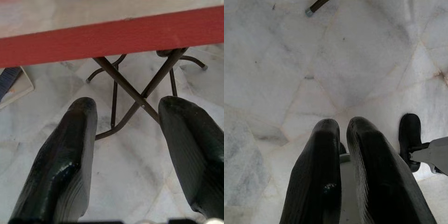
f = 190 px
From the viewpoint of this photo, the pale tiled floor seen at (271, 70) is 653 millimeters away.
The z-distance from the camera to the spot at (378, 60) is 667 millimeters.
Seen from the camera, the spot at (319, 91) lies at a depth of 656 millimeters.
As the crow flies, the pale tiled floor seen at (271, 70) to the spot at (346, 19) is 320 millimeters.
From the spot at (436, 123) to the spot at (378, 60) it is 301 millimeters.
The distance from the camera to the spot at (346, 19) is 666 millimeters.
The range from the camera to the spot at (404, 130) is 643 millimeters.
